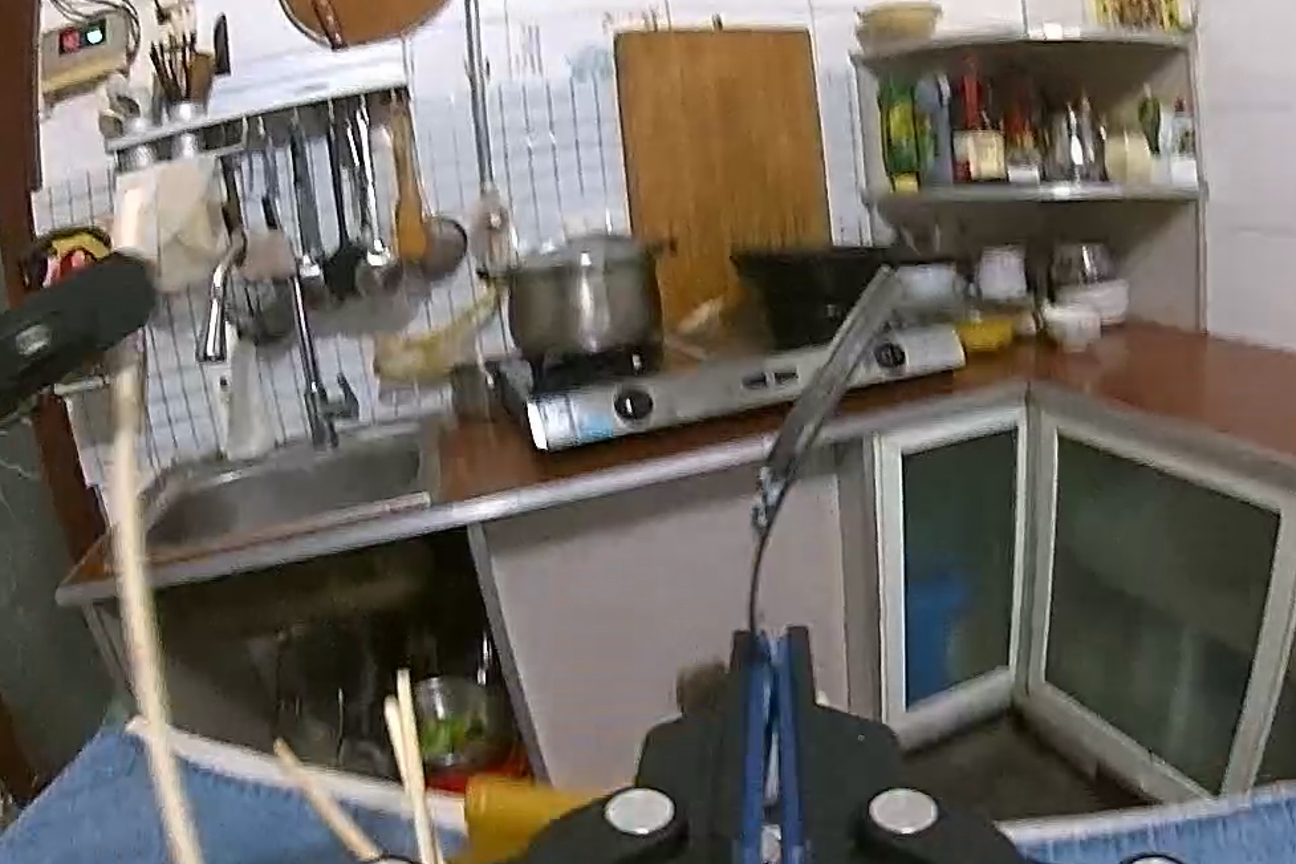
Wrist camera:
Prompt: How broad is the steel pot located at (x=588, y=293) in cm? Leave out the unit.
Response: 23.4

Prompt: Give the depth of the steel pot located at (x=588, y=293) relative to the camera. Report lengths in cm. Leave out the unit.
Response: 118.2

